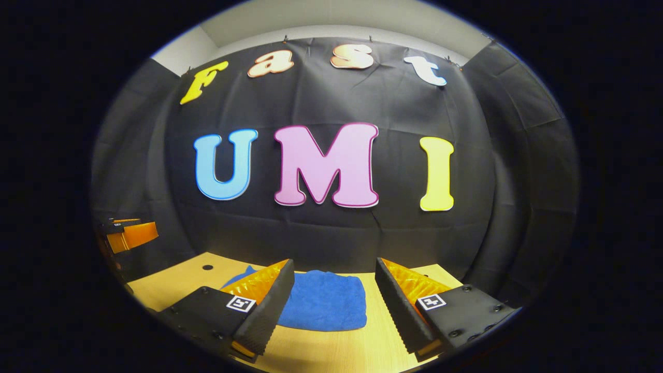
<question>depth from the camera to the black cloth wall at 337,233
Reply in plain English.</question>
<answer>The depth of the black cloth wall at 337,233 is 22.1 inches.</answer>
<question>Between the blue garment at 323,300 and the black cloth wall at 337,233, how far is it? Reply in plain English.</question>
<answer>Between the black cloth wall at 337,233 and the blue garment at 323,300, the distance is 10.5 inches.</answer>
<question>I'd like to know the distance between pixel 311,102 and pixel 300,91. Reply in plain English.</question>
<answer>As the crow flies, pixel 311,102 to pixel 300,91 is 3.5 inches.</answer>
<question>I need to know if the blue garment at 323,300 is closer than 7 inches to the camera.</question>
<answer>No.</answer>
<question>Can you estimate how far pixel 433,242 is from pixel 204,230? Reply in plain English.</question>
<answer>Straight-line distance, pixel 204,230 to pixel 433,242: 39.7 inches.</answer>
